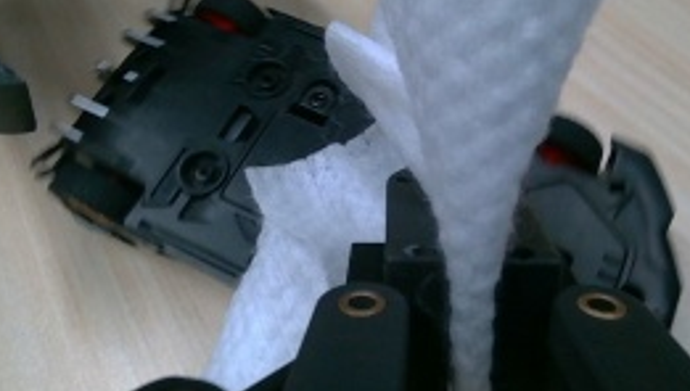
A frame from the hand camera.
Question: distance camera the white wipe @ (493, 101)
In centimetres, please.
Answer: Around 7.1 centimeters.

Question: From the camera, how far is the spot at pixel (70, 202), in centimetres?
Answer: The depth is 14.9 centimeters.

Question: What depth would a depth sensor at the camera report for the spot at pixel (11, 376), in centimetres?
Answer: I'd say 14.9 centimeters.

Question: If I'm looking through this camera, how far away is the spot at pixel (244, 6), in centimetres?
Answer: Looks like 16.0 centimeters.

Question: Camera distance of the spot at pixel (625, 56), in centimetres?
Answer: The spot at pixel (625, 56) sits about 17.3 centimeters away.

Question: I need to know: is the spot at pixel (125, 151) over 10 centimeters from the camera?
Answer: yes

Question: distance the white wipe @ (493, 101) and the spot at pixel (125, 151)
In centimetres, please.
Answer: Somewhere around 10.3 centimeters.

